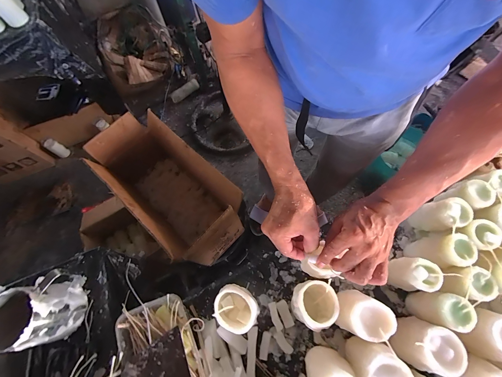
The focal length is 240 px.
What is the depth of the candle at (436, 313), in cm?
40.8
